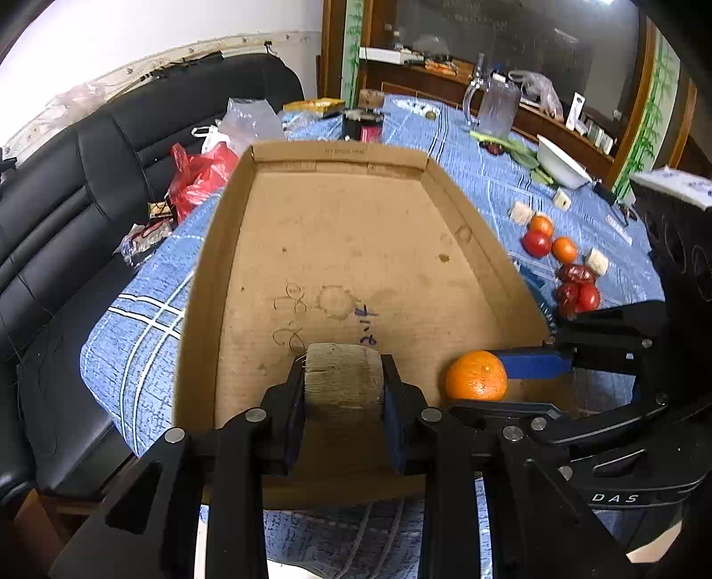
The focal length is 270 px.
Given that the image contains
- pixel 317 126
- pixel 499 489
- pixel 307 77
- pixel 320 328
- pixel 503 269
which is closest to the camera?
pixel 499 489

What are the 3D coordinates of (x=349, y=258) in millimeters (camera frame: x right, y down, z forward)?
(4, -25, 202)

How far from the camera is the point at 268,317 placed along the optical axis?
0.16 meters

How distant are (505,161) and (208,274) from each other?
527 mm

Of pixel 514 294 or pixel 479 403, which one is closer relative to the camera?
pixel 479 403

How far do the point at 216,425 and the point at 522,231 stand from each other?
1.134ft

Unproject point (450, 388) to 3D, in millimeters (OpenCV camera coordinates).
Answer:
(55, 50, 128)

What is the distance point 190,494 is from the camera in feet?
0.17

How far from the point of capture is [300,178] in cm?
27.2

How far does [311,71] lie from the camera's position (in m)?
1.26

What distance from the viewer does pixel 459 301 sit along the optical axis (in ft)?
0.62

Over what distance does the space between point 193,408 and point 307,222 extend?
0.555 ft

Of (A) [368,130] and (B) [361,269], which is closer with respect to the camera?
(B) [361,269]

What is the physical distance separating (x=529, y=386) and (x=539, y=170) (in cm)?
47.7

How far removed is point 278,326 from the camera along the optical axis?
0.16 metres

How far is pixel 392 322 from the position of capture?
0.17m

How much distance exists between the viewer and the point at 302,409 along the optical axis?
0.302 ft

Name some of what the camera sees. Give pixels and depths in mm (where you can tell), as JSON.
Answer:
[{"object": "blue checked tablecloth", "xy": [490, 187], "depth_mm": 315}, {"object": "white bowl", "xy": [562, 167], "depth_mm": 356}, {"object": "shallow cardboard tray", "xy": [338, 250], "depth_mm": 207}, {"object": "black sofa", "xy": [89, 187]}, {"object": "pale beige cut chunk", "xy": [344, 379], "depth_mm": 97}, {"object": "mandarin", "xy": [476, 375], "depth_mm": 120}]
